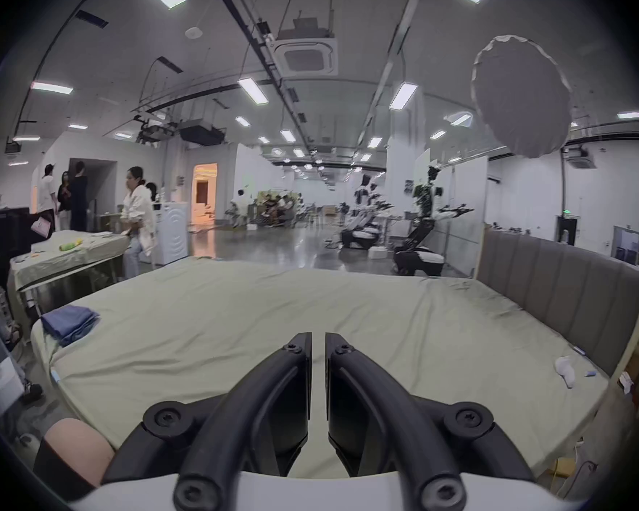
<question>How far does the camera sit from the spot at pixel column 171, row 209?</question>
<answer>2.31 metres, roughly.</answer>
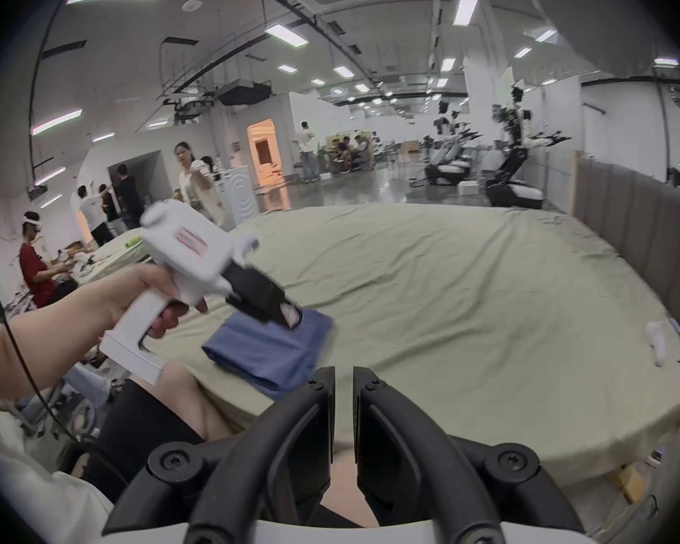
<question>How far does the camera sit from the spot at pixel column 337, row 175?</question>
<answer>6.45 metres, roughly.</answer>
